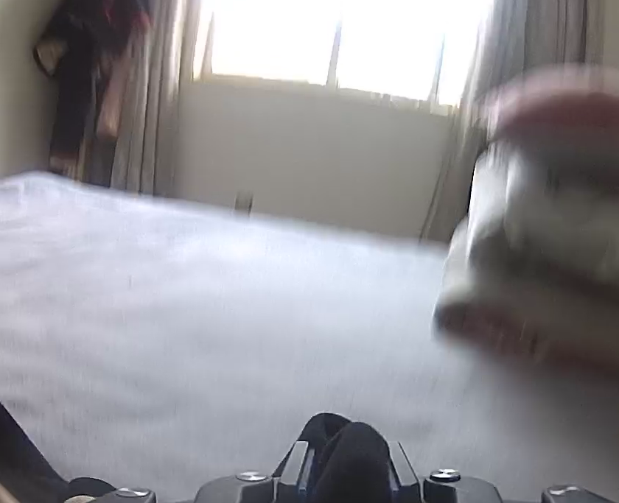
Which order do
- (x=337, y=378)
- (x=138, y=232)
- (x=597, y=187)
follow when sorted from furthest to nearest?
1. (x=138, y=232)
2. (x=597, y=187)
3. (x=337, y=378)

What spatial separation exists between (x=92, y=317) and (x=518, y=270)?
2.073 ft

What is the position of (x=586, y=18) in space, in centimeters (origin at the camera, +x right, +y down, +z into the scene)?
(123.7, -111.6, 212.9)

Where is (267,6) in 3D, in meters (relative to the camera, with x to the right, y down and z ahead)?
(-0.231, -1.274, 2.646)

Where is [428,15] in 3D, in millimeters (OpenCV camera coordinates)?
(567, -1191, 2510)

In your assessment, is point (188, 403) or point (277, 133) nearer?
point (188, 403)

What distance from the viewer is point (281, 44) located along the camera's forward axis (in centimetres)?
267.5

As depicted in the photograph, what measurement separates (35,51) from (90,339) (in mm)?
2254

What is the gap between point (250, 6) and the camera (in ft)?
8.73

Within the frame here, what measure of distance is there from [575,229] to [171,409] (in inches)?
23.01

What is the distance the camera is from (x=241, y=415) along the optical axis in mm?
543

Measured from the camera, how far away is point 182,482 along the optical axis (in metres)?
0.42

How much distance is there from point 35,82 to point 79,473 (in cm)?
253.9

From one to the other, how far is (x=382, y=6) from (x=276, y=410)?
2.46 m

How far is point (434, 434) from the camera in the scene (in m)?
0.54

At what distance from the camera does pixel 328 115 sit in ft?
8.44

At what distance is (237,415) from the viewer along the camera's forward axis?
0.54 metres

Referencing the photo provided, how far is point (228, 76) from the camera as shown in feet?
8.72

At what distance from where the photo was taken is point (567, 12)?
6.992 ft

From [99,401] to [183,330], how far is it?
0.751 feet

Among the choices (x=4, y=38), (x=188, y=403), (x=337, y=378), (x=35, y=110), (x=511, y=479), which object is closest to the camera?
(x=511, y=479)

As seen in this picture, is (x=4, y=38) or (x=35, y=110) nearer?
(x=4, y=38)

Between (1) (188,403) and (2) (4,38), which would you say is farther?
(2) (4,38)
